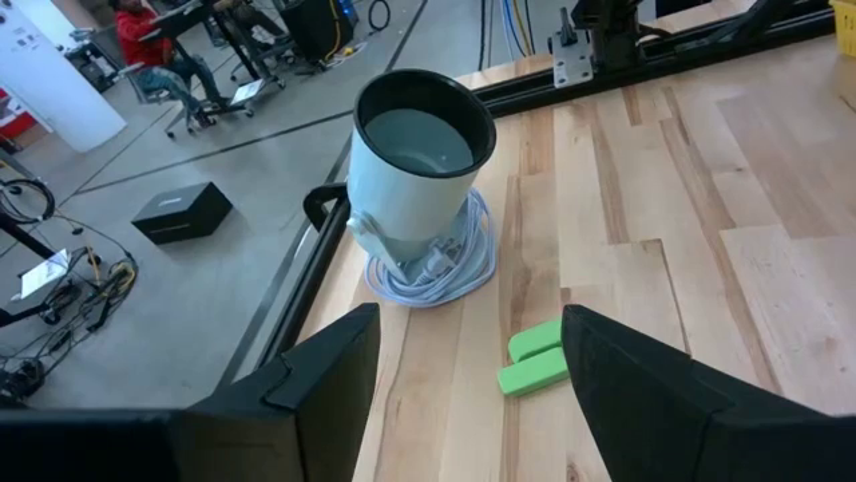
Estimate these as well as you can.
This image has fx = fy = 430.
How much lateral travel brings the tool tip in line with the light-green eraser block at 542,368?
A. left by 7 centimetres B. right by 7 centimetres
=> B
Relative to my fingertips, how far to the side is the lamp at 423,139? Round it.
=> Left by 2 centimetres
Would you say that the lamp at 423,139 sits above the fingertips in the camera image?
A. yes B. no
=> A
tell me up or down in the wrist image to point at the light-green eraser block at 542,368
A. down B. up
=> A
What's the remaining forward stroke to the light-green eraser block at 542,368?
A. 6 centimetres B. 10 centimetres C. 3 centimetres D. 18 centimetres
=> D
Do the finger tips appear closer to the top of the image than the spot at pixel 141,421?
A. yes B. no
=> A
